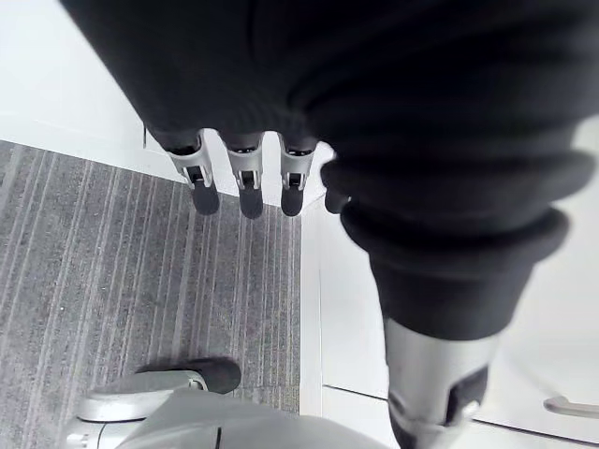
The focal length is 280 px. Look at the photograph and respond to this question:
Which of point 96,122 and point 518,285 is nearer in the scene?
point 518,285

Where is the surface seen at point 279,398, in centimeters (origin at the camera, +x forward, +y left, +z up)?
(60.0, 5.9, -35.4)

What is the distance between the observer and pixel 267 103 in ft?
0.199

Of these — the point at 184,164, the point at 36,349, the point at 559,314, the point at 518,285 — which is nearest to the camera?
the point at 518,285

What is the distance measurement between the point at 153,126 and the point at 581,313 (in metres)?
0.358

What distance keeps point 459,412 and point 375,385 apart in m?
0.467

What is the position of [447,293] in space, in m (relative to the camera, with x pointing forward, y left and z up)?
(0.060, -0.030, -0.013)

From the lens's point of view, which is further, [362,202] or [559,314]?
[559,314]

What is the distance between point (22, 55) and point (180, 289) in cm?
41.9

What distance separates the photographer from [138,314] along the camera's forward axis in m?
0.539

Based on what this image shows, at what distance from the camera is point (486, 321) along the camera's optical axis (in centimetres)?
6.1

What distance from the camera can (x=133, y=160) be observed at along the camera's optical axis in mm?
576

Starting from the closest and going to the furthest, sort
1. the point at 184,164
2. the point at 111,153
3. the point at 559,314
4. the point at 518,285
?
the point at 518,285 → the point at 184,164 → the point at 559,314 → the point at 111,153

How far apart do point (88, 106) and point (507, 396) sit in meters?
0.685

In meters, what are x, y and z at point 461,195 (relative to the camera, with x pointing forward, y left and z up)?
(0.050, -0.027, 0.006)

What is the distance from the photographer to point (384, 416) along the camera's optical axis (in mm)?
457

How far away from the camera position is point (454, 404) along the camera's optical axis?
0.223ft

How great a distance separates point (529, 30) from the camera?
0.036 m

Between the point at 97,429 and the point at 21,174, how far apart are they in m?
0.513

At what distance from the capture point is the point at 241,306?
0.613m

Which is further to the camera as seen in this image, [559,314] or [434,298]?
[559,314]

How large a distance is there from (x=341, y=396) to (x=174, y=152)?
0.545 m

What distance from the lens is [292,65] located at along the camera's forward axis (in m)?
0.050
